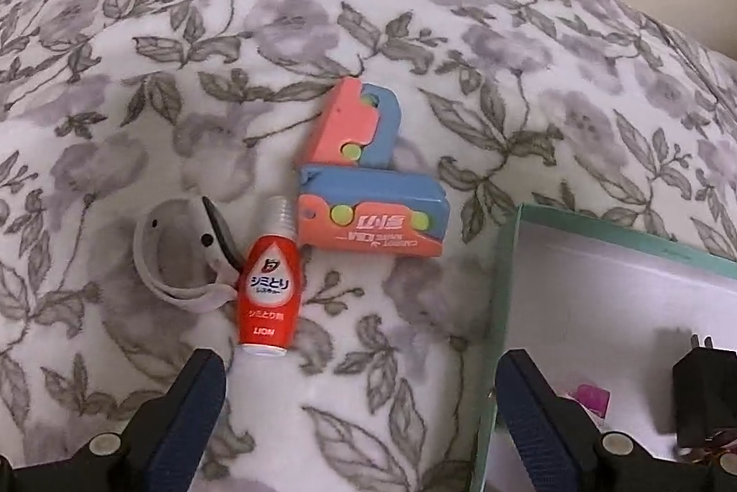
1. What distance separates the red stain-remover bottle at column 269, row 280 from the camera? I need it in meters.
0.193 m.
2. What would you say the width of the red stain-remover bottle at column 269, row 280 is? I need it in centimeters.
2.7 cm.
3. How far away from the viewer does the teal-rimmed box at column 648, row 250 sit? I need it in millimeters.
215 mm.
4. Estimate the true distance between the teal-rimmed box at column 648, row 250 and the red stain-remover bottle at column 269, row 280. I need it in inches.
8.2 in.
